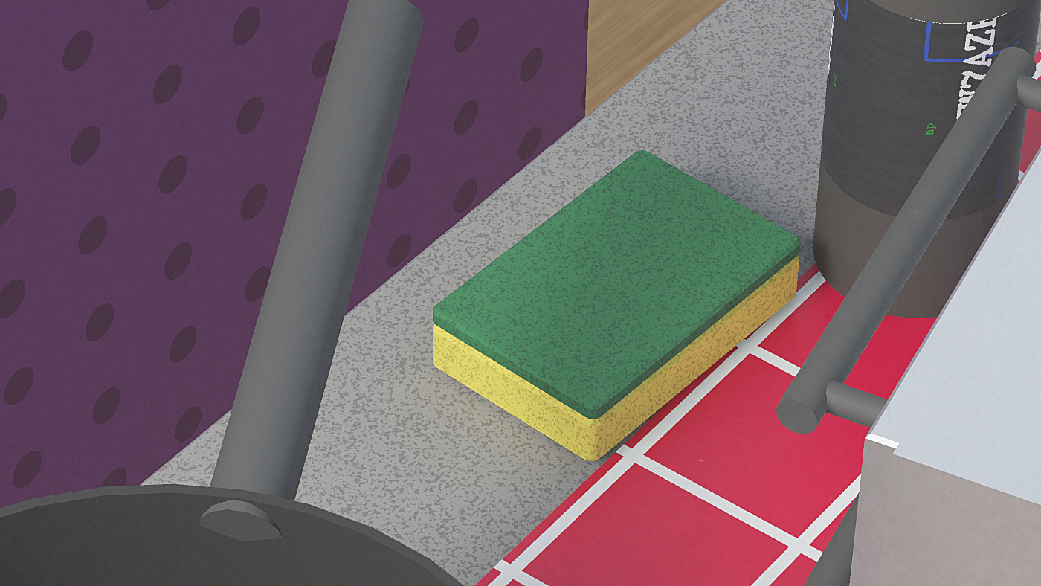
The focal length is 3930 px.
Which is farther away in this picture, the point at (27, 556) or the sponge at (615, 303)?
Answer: The sponge at (615, 303).
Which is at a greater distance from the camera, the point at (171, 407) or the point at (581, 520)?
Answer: The farther one is the point at (171, 407).
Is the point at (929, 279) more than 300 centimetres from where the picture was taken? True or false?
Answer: false
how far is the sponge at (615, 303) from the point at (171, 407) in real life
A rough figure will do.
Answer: That's roughly 56 centimetres.
